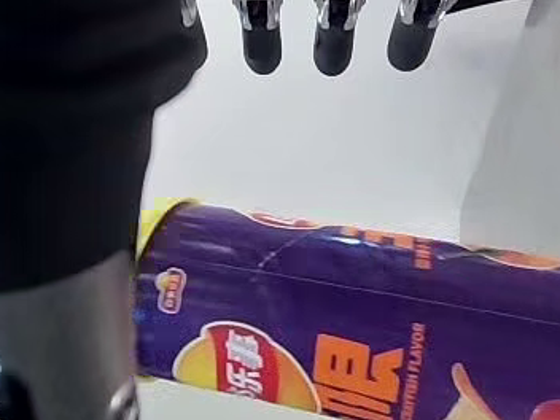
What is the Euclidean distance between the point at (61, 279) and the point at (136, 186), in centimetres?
1.5 centimetres.

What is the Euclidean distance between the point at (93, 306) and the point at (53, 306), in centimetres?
0.6 centimetres.

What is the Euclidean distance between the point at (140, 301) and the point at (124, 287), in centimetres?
4.7 centimetres.

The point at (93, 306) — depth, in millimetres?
69 millimetres.

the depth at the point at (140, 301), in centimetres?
11.8 centimetres.

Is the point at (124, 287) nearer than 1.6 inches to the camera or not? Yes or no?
No.

